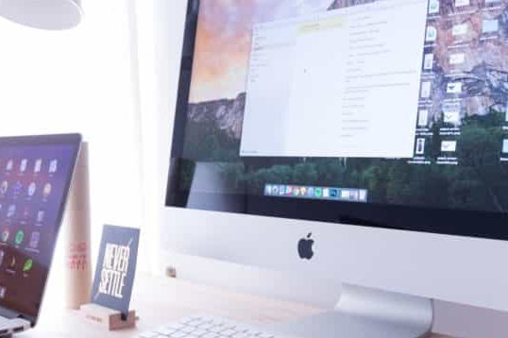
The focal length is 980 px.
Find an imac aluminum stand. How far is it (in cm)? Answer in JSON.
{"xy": [367, 322], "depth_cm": 116.9}
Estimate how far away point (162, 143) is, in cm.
174.7
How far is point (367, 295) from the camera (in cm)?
119.8
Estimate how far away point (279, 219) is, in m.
1.176
